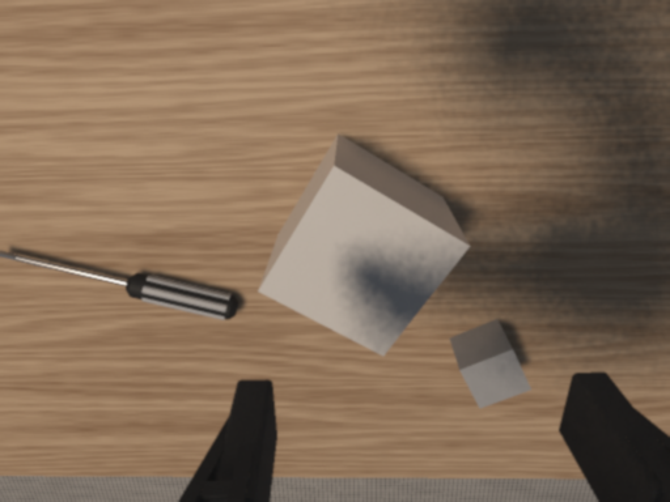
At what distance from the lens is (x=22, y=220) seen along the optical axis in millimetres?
256

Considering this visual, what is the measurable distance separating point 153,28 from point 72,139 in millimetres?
69

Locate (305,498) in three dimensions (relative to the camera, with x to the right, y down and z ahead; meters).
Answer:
(-0.074, 0.621, 1.212)

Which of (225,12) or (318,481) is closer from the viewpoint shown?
(225,12)

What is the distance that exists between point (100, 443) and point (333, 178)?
0.857 feet

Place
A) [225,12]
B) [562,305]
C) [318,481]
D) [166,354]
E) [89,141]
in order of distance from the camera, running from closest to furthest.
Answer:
[225,12] → [89,141] → [562,305] → [166,354] → [318,481]

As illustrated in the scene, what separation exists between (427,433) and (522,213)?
153 millimetres

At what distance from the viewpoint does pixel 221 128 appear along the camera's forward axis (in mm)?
233

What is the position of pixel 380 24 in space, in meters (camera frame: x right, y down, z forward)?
(0.020, -0.100, 0.212)

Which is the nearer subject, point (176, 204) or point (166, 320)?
point (176, 204)

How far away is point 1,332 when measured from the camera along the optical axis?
28.6 centimetres

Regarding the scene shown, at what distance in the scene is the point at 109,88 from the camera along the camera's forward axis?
0.23 m

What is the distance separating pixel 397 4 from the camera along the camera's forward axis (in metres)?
0.21

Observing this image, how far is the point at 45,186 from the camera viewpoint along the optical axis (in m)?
0.25

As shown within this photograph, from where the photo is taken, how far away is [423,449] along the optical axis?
1.031 feet

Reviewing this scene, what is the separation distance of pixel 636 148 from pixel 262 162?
0.591 ft

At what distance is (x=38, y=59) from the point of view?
0.730 ft
